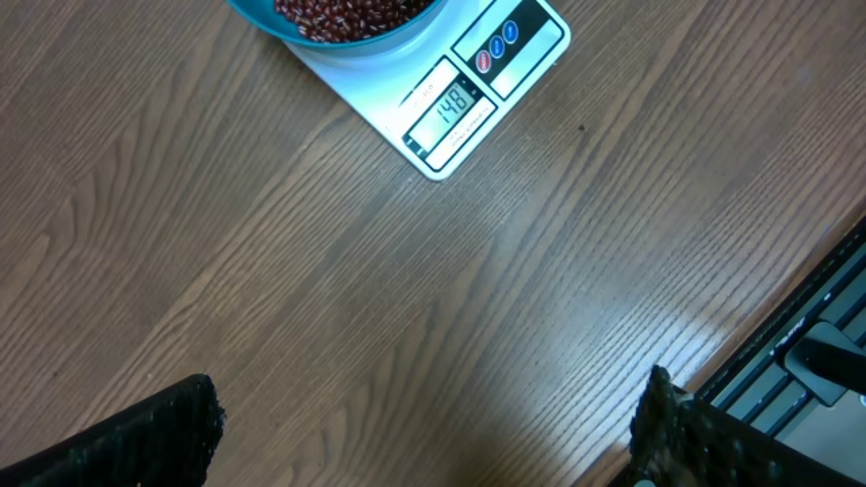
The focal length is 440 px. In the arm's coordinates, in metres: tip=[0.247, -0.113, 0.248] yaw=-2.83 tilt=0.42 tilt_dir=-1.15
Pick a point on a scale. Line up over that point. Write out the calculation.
Scale: at (435, 88)
Where the gripper would land: (448, 275)
Error right in the picture ≈ -0.011 m
Error up in the picture ≈ 0.141 m
Picture right, in the arm's axes = (cos(yaw), sin(yaw)) = (cos(-2.83), sin(-2.83)) = (-0.952, -0.307)
Picture up, in the arm's axes = (-sin(yaw), cos(yaw)) = (0.307, -0.952)
Move = error right × picture right + error up × picture up = -0.011 × (-0.952, -0.307) + 0.141 × (0.307, -0.952) = (0.054, -0.131) m
Goal = tip + move = (0.247, -0.113) + (0.054, -0.131) = (0.301, -0.244) m
Distance to move = √(0.054² + (-0.131)²) = 0.142 m
Lined up to begin with (within 0.02 m)? 0.142 ≥ 0.02, so no
